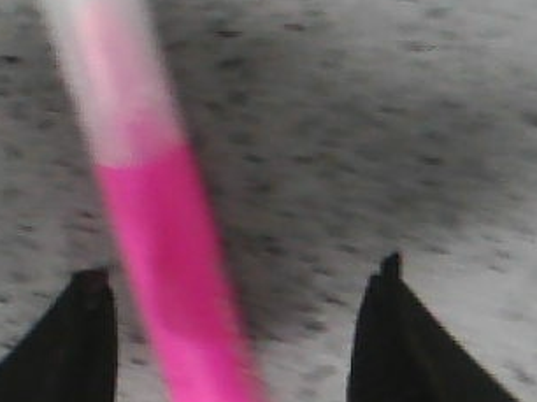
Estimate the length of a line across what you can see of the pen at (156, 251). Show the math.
Real span ≈ 1.6 cm
Opposite edges: (123, 262), (217, 232)
Span in pixels = √((217 - 123)² + (262 - 232)²) = 99 px
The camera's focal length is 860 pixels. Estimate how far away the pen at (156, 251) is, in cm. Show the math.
Depth = focal length × real span / span in pixels = 860 × 1.6 / 99 = 13.9 cm
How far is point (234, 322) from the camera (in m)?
0.14
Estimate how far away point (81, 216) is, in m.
0.15
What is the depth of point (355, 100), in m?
0.16
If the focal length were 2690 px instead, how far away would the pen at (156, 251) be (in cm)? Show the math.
Depth = focal length × real span / span in pixels = 2690 × 1.6 / 99 = 43.5 cm
